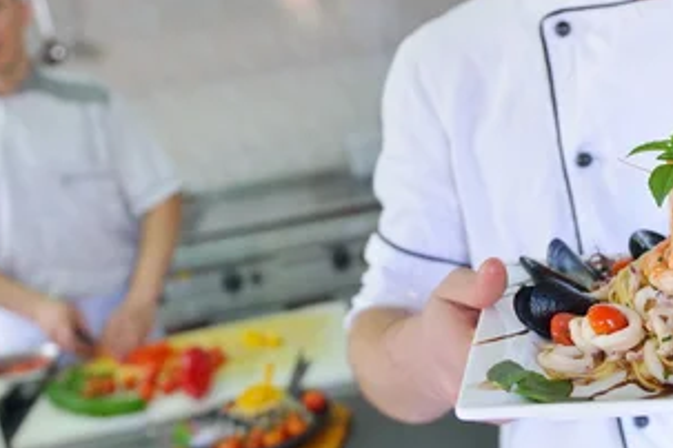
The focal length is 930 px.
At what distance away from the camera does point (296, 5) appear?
3326mm

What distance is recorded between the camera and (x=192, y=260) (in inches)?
117

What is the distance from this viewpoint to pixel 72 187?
2.39m

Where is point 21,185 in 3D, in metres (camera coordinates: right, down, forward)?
(-0.76, -0.10, 2.40)

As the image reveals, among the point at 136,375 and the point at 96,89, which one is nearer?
the point at 136,375

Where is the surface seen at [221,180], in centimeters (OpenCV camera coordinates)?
(-41, -16, 344)

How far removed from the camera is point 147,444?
149cm

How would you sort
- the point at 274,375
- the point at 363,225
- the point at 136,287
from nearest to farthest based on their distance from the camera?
the point at 274,375, the point at 136,287, the point at 363,225

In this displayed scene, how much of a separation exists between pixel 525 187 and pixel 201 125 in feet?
8.42

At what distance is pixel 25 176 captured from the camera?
2396mm

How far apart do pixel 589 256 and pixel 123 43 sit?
273 cm

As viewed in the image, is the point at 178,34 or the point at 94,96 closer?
the point at 94,96

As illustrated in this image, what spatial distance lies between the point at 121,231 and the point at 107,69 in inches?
46.5

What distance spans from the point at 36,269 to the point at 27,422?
89 centimetres

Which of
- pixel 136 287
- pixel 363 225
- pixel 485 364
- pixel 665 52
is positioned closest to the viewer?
pixel 485 364

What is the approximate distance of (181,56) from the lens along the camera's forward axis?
3361 millimetres

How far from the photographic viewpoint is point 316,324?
183 centimetres

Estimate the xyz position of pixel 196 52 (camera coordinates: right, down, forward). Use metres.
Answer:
(-0.49, -0.61, 3.36)

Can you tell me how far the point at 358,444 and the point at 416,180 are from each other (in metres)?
0.50

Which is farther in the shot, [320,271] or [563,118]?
[320,271]

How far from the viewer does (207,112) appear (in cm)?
341

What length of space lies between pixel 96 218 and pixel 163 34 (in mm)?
1163

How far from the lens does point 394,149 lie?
1.02 m
